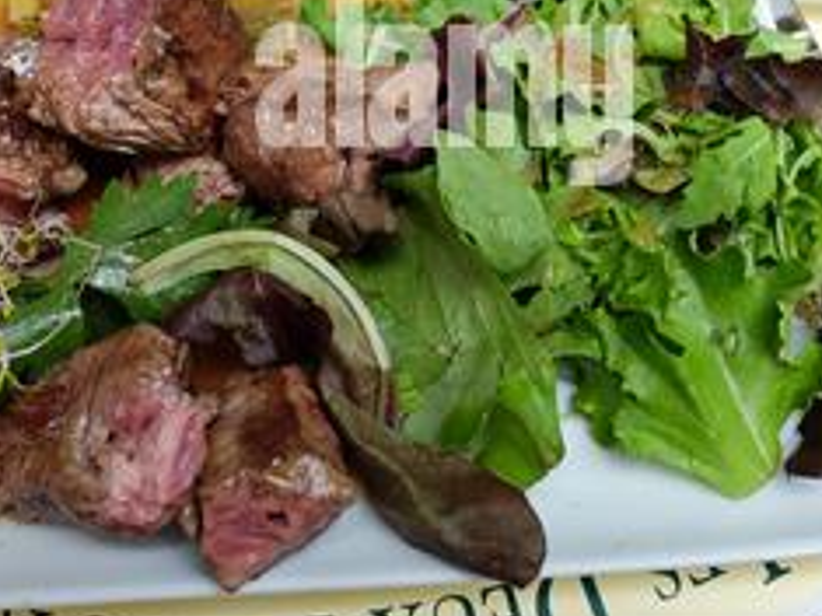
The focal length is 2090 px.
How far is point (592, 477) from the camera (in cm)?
46.7
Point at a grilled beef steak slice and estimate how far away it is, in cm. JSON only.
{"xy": [267, 474], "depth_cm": 44.5}
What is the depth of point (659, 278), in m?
0.473
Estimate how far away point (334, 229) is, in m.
0.482
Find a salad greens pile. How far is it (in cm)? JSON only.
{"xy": [641, 246], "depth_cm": 47.6}
